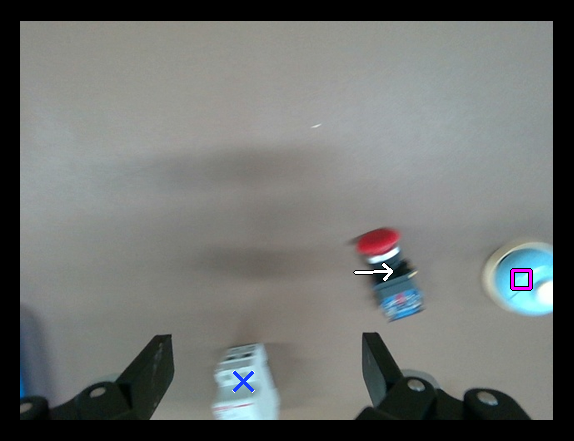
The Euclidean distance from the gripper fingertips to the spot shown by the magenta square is 23.2cm.
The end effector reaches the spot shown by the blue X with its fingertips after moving 3.0cm left, 10.6cm down and 12.7cm forward.
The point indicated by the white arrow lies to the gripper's right.
